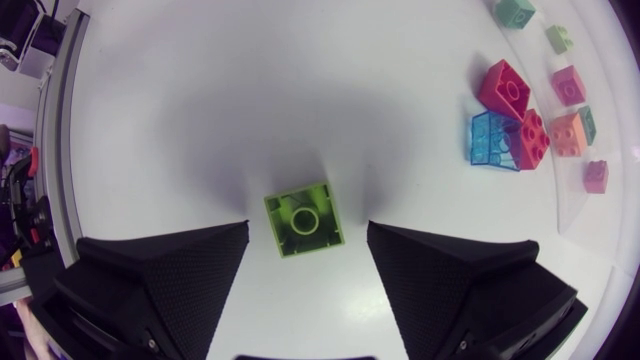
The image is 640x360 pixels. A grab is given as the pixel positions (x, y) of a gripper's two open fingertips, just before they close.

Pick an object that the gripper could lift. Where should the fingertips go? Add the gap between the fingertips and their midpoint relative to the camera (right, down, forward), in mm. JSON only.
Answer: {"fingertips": [[259, 225], [357, 202]], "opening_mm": 55, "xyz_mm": [-2, 25, 120]}

